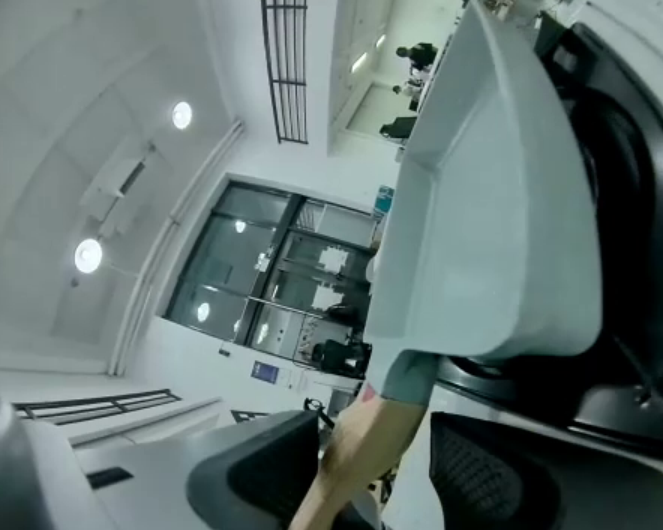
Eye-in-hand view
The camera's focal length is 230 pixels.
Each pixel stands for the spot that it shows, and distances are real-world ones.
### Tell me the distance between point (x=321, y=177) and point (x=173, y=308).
~4.57 m

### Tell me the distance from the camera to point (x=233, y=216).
~5.65 m

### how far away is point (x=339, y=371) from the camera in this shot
~3.62 m

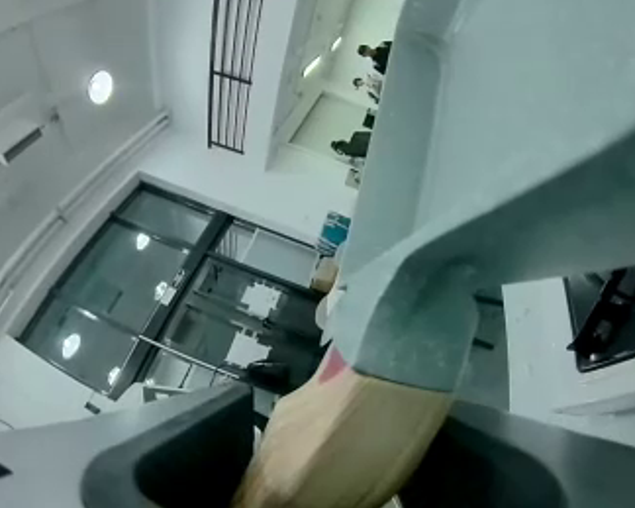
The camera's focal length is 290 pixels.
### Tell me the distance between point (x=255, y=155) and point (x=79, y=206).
~3.49 m

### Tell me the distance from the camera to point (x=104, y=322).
~4.09 m

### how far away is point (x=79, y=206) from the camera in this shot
~4.41 m

